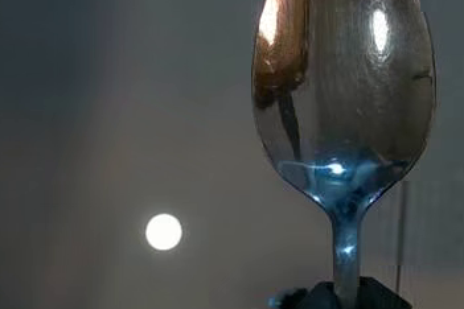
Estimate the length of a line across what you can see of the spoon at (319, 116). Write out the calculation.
True span ≈ 3.9 cm
Edges: (254, 116), (432, 116)
Span in the image = 432 − 254 = 178 px
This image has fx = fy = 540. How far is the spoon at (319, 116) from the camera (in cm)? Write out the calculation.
Depth = focal length × true span / span in the image = 540 × 3.9 / 178 = 11.8 cm
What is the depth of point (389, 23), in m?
0.111
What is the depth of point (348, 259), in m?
0.108
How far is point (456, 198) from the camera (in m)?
0.616
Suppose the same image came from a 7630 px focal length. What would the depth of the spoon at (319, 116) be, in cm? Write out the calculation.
Depth = focal length × true span / span in the image = 7630 × 3.9 / 178 = 167.2 cm
